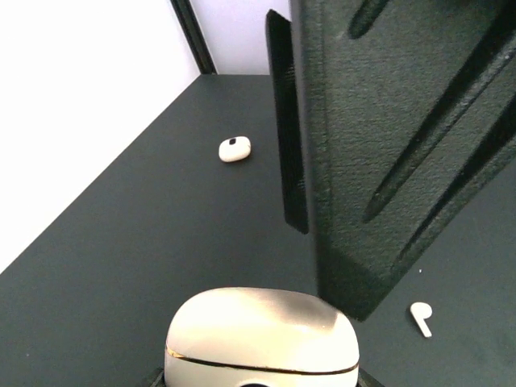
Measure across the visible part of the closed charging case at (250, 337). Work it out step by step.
True span ≈ 4.9 cm
Endpoints: (167, 337), (355, 337)
Span in pixels = 355 - 167 = 188 px
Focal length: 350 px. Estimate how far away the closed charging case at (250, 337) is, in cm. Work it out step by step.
Depth = focal length · true span / span in pixels = 350 · 4.9 / 188 = 9.1 cm
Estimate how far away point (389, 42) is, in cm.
7.0
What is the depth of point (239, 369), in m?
0.084
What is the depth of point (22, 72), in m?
0.552
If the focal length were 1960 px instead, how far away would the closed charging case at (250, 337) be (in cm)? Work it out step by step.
Depth = focal length · true span / span in pixels = 1960 · 4.9 / 188 = 51.1 cm
